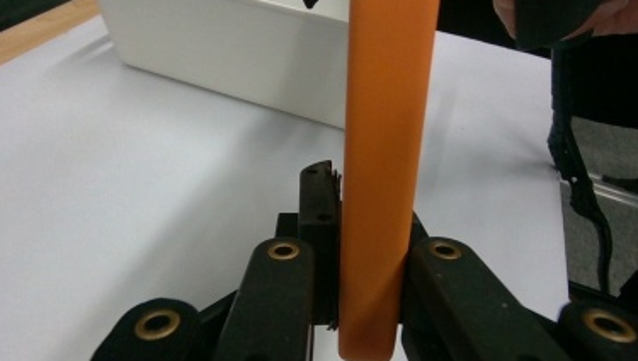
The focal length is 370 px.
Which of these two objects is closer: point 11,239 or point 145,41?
point 11,239

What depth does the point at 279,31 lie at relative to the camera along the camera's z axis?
263mm

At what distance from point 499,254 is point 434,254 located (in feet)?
0.638

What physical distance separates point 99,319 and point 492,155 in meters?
0.300

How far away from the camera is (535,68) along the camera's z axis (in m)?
0.417

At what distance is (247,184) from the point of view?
26.4 centimetres

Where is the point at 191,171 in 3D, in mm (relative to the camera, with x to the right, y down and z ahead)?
(-94, -7, 268)

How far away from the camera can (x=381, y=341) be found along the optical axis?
0.280 ft

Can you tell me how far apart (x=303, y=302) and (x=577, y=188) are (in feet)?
0.989

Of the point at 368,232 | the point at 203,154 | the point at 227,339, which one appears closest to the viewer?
the point at 227,339

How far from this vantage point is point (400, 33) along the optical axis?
2.42 inches

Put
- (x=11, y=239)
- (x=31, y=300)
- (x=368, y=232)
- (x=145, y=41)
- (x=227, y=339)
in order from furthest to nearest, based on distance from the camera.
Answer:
(x=145, y=41)
(x=11, y=239)
(x=31, y=300)
(x=368, y=232)
(x=227, y=339)

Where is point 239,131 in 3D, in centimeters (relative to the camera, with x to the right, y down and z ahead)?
(-6.6, -4.0, 30.0)

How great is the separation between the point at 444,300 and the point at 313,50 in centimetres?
23.2

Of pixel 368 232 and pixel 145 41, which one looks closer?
pixel 368 232

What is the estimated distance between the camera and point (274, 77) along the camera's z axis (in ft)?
0.965

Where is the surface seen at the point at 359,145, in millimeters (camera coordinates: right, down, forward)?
(8, -7, 69)

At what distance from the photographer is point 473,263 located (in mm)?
73

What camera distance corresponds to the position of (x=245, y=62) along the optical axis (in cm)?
29.4

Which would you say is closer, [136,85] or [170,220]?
[170,220]

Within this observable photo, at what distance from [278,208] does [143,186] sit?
9.6 centimetres

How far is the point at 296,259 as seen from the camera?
73 millimetres

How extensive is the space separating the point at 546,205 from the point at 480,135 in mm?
81
